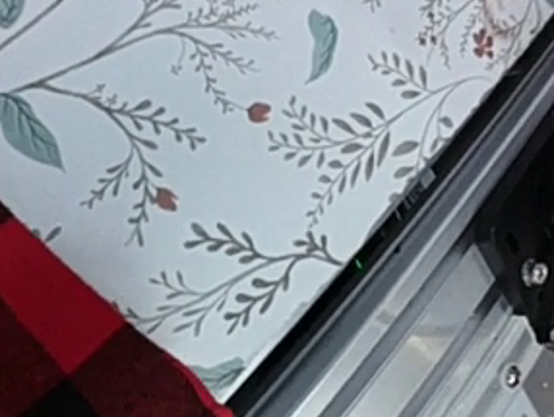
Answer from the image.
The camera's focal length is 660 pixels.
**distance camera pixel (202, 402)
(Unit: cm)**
15.9

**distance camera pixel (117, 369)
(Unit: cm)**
15.2

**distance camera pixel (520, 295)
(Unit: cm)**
27.0

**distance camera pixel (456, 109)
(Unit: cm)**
26.6

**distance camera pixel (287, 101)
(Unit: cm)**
22.2

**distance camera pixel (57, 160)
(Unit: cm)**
17.9

